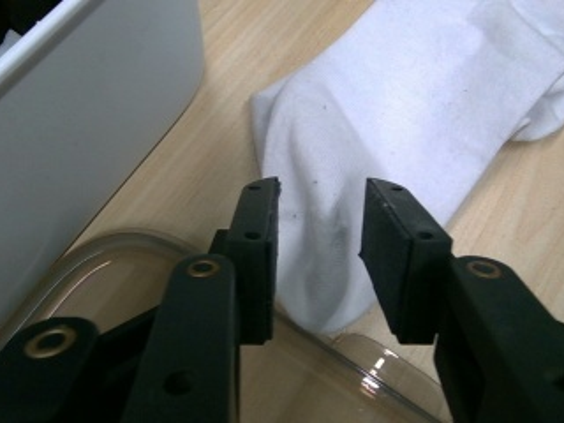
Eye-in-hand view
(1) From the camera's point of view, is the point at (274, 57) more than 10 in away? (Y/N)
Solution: N
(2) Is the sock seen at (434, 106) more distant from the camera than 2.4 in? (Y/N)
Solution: Y
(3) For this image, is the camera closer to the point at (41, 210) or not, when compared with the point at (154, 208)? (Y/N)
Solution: Y
